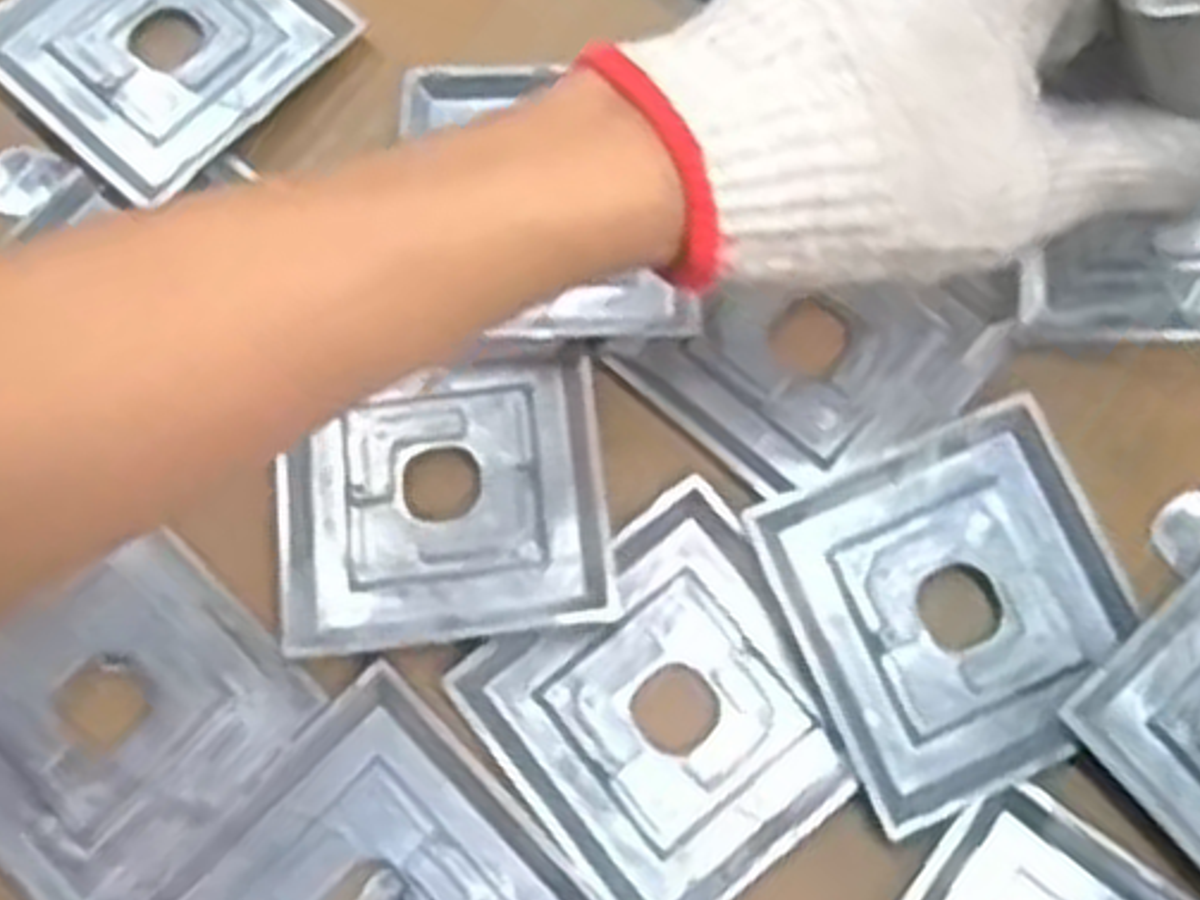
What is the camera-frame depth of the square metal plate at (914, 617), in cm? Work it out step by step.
Edges: (886, 454), (1035, 774)
True size across the view: about 9.5 cm
Size in the image = sqrt((1035 - 886)^2 + (774 - 454)^2) = 353 px
Focal length: about 1700 px
Depth = focal length * true size / size in the image = 1700 * 9.5 / 353 = 45.8 cm
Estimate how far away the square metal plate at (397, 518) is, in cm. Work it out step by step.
Edges: (277, 536), (605, 490)
True size across the view: about 9.4 cm
Size in the image = sqrt((605 - 277)^2 + (536 - 490)^2) = 331 px
Depth = focal length * true size / size in the image = 1700 * 9.4 / 331 = 48.3 cm
